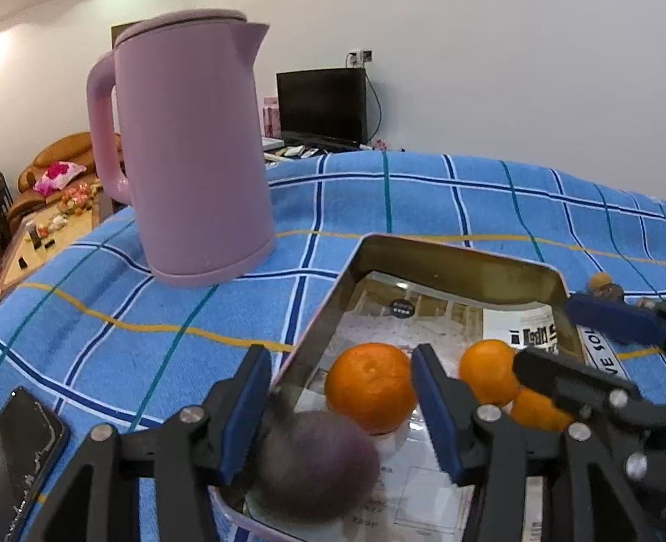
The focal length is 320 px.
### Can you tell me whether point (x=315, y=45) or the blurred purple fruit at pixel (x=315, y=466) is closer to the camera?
the blurred purple fruit at pixel (x=315, y=466)

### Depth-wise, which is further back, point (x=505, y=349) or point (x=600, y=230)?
point (x=600, y=230)

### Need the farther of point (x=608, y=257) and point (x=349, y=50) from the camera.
point (x=349, y=50)

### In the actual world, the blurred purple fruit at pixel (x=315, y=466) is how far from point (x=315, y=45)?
around 2.241 metres

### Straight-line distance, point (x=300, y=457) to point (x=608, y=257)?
around 0.395 metres

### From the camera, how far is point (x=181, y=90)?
around 0.185 metres

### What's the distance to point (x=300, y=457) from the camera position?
around 0.096 metres

